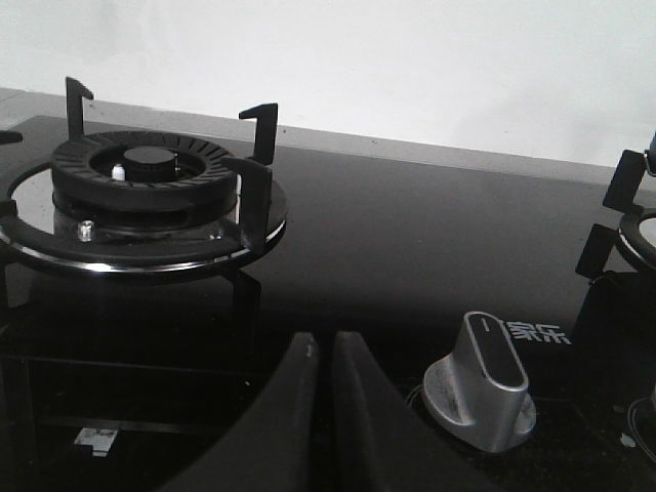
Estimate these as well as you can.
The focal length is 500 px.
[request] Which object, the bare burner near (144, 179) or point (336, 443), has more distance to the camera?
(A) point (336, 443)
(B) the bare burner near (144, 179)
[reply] B
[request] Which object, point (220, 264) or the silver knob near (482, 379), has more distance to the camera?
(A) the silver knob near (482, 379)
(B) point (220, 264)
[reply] B
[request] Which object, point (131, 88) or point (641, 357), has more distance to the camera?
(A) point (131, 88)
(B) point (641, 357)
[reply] A
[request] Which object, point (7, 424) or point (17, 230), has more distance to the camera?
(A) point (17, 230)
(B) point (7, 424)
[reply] A
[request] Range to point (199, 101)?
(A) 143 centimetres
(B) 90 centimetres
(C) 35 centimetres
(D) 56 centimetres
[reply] D
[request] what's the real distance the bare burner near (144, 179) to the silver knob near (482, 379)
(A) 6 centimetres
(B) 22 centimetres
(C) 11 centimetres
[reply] B
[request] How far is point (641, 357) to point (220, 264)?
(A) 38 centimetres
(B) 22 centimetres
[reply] B
